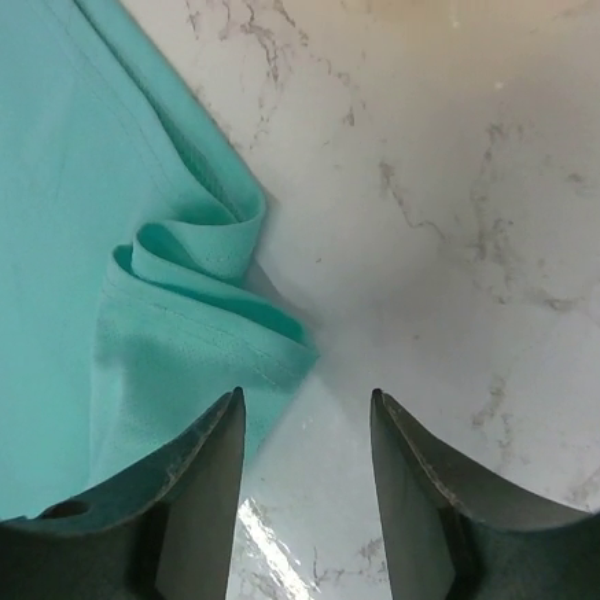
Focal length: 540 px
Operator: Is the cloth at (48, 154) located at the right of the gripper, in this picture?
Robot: No
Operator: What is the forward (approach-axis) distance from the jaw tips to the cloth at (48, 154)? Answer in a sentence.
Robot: The cloth at (48, 154) lies ahead of the gripper tips, along the gripper axis, by 4.2 inches.
